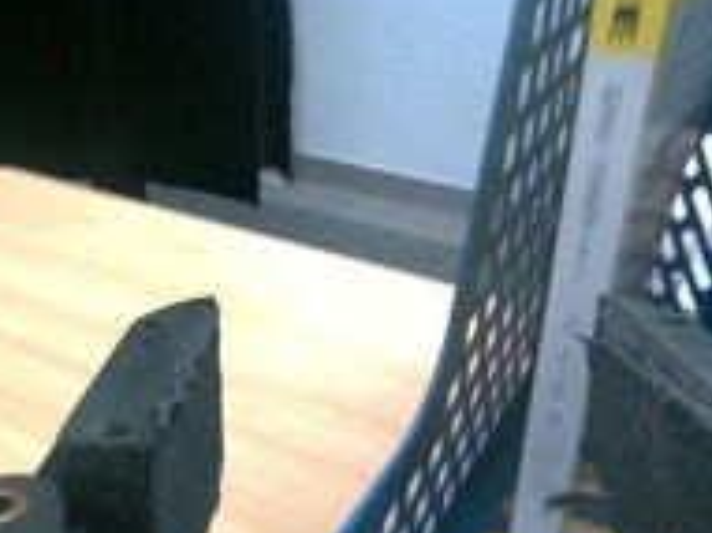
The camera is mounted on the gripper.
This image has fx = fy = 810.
| depth of the spot at pixel (303, 344) | 0.431 metres. |
| the spot at pixel (706, 259) depth | 0.332 metres. |
| the spot at pixel (132, 482) vs the spot at pixel (441, 46) closest | The spot at pixel (132, 482). |
| Euclidean distance the spot at pixel (303, 344) to the spot at pixel (706, 259) | 0.202 metres. |
| the spot at pixel (20, 80) distance from viewpoint | 1.573 metres. |
